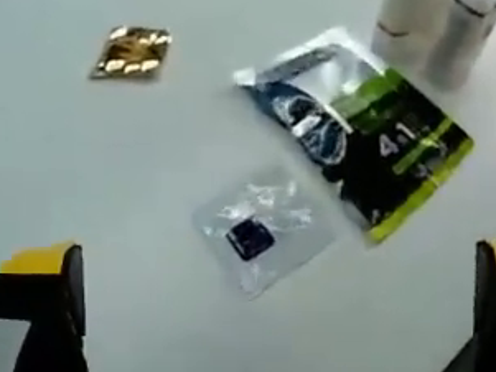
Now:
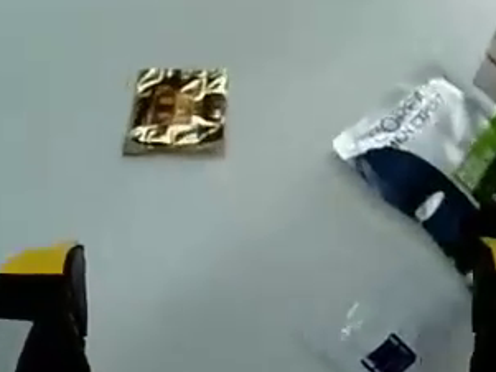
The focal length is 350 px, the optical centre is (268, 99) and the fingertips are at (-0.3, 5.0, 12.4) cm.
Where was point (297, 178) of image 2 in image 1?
[207, 98]
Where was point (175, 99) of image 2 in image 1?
[133, 45]
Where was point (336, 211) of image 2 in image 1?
[230, 121]
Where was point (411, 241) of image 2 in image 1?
[286, 150]
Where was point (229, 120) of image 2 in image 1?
[167, 59]
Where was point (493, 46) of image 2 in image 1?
[381, 14]
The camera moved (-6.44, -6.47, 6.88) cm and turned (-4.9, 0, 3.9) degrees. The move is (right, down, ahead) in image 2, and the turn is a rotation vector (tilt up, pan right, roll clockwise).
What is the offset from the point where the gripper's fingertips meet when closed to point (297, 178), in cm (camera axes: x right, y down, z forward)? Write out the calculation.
Same point in image 1: (207, 98)
Lens distortion: small
With the camera's turn undone = (207, 98) rotated by (4.9, 0, -3.9) degrees = (206, 72)
Shift in y = 72 - 178 = -106 px
Pixels from centre = 72 - 99 = -27 px
Depth = (focal length * move down - pixels from centre * move ahead) / shift = (350 * (-6.47) - (-27) * 6.88) / (-106) = (-2264.5 - (-185.76)) / (-106) = -2078.74 / (-106) = 19.6 cm
Right of the camera = (x - centre x) * depth / focal length = (297 - 268) * 19.6 / 350 = 1.6 cm
Down from the camera = (y - centre y) * depth / focal length = (178 - 99) * 19.6 / 350 = 4.4 cm
From the fingertips = (right, down, depth) - fingertips = (1.6, 4.4, 19.6) - (-0.3, 5.0, 12.4) = (1.9, -0.6, 7.2) cm
If I closed now, would that point be between the fingertips? no
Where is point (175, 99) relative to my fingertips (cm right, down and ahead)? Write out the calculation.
Same point in image 1: (133, 45)
Lens distortion: small
With the camera's turn undone = (133, 45) rotated by (4.9, 0, -3.9) degrees = (126, 23)
Shift in y = 23 - 99 = -76 px
Pixels from centre = 23 - 99 = -76 px
Depth = (focal length * move down - pixels from centre * move ahead) / shift = (350 * (-6.47) - (-76) * 6.88) / (-76) = (-2264.5 - (-522.88)) / (-76) = -1741.62 / (-76) = 22.9 cm
Right of the camera: about -6.3 cm
Down from the camera: about 0.0 cm
From the fingertips = (right, down, depth) - fingertips = (-6.3, 0.0, 22.9) - (-0.3, 5.0, 12.4) = (-6.0, -5.0, 10.5) cm
If I closed now, would that point be between the fingertips? no
